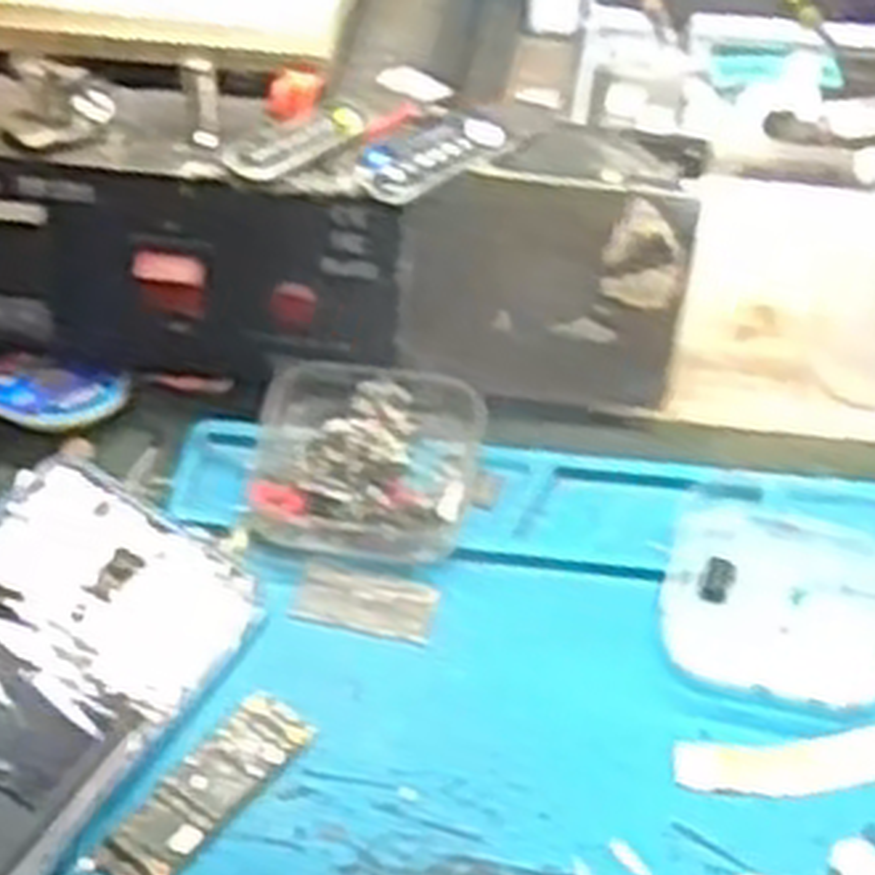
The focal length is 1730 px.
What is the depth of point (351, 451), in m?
0.489
